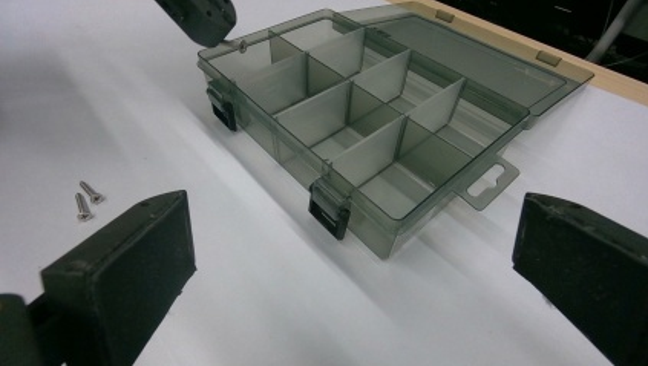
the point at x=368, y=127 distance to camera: 234 mm
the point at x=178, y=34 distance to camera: 344 mm
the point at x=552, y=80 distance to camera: 292 mm
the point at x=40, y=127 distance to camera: 247 mm
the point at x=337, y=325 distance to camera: 162 mm
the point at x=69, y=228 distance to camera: 192 mm
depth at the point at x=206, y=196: 210 mm
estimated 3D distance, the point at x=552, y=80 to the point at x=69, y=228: 383 mm
